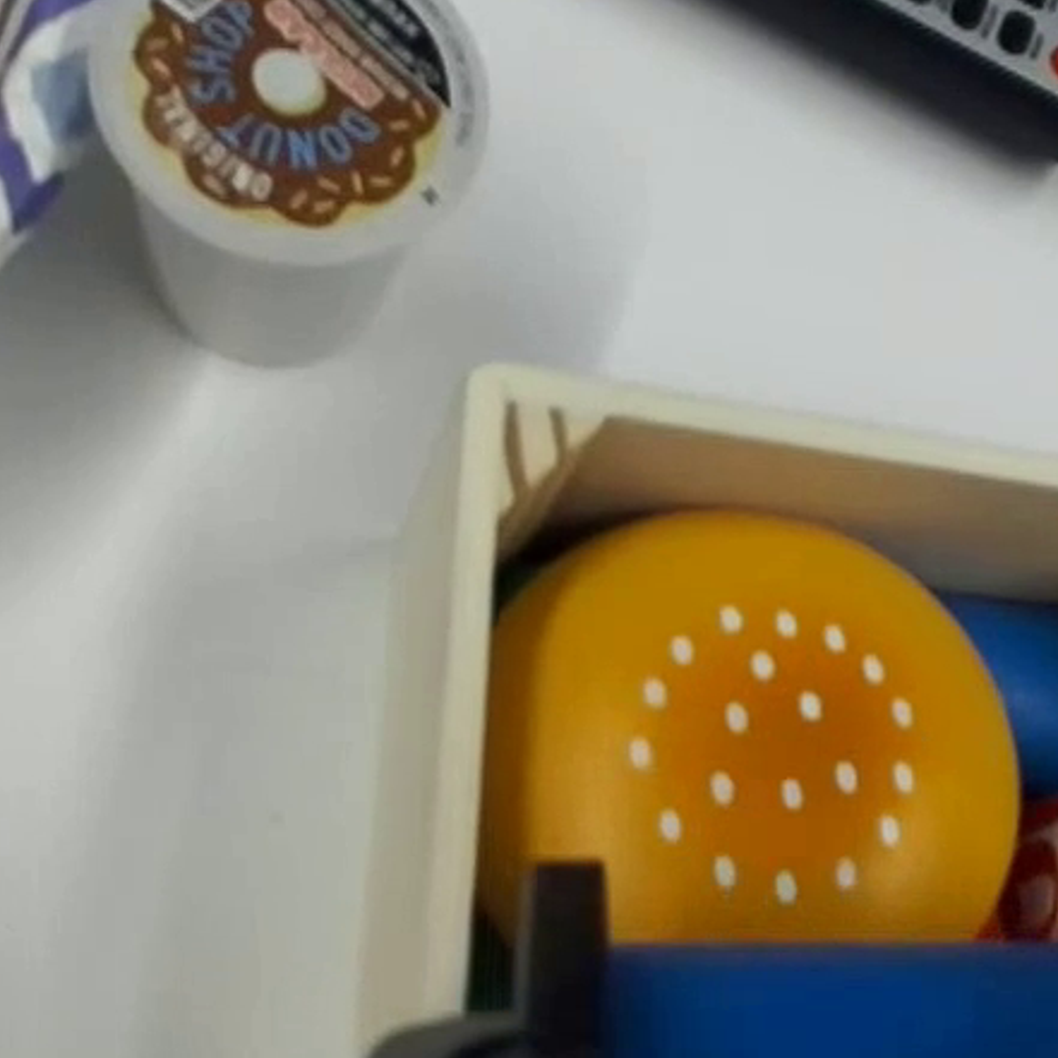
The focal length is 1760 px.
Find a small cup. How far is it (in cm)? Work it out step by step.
Position in the image: (281, 61)
Endpoints: (133, 186), (476, 64)
Span in the image = sqrt((476 - 133)^2 + (186 - 64)^2) = 364 px
Real span ≈ 4.9 cm
Depth = focal length * real span / span in the image = 1760 * 4.9 / 364 = 23.7 cm
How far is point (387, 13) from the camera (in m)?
0.232
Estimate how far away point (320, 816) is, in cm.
25.3
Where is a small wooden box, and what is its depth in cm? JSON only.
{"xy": [569, 452], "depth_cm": 20.8}
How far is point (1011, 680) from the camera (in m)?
0.248
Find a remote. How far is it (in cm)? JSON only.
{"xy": [996, 1], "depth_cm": 28.7}
